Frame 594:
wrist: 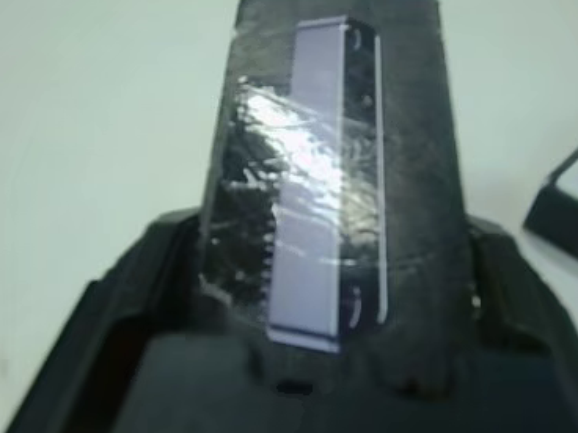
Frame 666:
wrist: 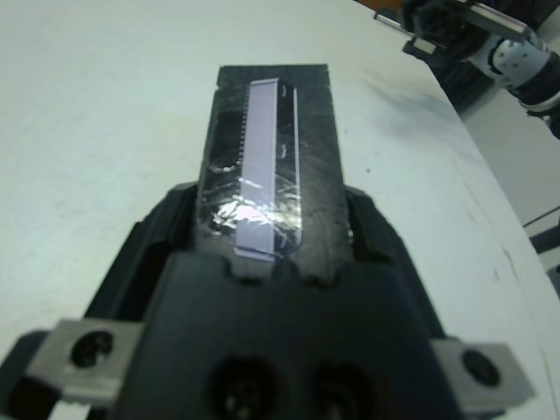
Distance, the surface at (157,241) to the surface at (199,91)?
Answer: 0.144m
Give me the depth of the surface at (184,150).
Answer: 0.144m
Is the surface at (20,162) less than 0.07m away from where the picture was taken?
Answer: no
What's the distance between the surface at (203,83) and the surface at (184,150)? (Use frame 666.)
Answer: 0.076m
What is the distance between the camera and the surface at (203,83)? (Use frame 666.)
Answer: 0.191m
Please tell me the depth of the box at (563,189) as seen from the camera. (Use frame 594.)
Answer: 0.148m
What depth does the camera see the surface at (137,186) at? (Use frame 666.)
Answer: 0.121m
